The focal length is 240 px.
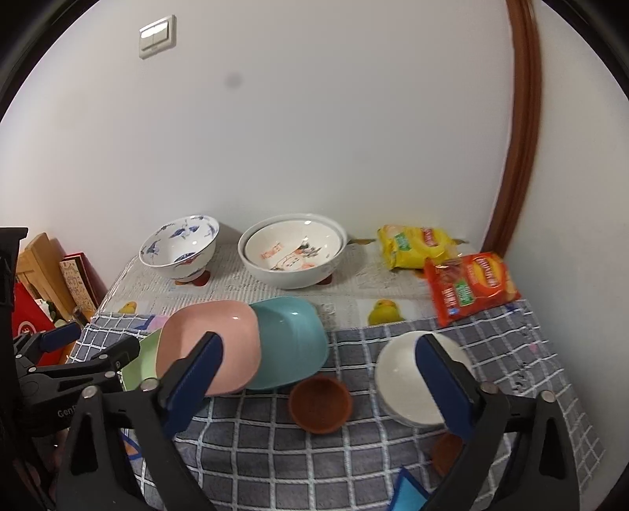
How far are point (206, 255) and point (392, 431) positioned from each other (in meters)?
0.41

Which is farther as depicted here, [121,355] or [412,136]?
[412,136]

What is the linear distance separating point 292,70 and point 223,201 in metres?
0.31

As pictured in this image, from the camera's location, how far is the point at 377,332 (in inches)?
13.82

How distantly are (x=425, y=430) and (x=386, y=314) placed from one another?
193 millimetres

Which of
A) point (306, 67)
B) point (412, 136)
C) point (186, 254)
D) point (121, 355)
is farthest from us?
point (186, 254)

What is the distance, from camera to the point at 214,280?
1.478 feet

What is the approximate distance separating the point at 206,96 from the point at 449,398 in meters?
0.54

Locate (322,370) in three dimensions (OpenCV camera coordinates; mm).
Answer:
(3, 137, 304)

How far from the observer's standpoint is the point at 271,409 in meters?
0.26

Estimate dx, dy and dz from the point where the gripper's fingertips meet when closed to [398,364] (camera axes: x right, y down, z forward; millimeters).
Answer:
(97, 84, 146)

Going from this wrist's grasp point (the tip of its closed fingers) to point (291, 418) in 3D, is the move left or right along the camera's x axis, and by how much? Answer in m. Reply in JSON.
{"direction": "left", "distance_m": 0.034}

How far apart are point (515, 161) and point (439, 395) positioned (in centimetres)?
61.5

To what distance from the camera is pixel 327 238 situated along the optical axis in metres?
0.48

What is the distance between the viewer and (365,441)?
0.724 ft

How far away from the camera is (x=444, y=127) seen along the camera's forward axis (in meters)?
0.40

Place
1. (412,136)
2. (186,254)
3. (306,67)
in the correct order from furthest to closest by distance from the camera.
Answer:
1. (186,254)
2. (412,136)
3. (306,67)

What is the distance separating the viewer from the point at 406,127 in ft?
1.34

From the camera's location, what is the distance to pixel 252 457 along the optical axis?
204 mm

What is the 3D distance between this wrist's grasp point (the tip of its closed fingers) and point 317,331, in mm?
208

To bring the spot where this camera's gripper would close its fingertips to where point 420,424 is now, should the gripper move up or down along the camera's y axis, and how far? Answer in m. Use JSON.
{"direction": "down", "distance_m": 0.121}

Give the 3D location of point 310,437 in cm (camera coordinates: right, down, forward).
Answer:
(-1.0, 19.3, 22.8)

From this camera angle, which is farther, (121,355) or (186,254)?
(186,254)

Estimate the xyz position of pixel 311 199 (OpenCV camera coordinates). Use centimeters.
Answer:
(-1.6, -14.7, 50.2)

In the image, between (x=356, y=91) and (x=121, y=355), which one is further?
(x=356, y=91)

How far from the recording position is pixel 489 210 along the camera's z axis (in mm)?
527

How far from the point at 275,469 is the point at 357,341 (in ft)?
0.69
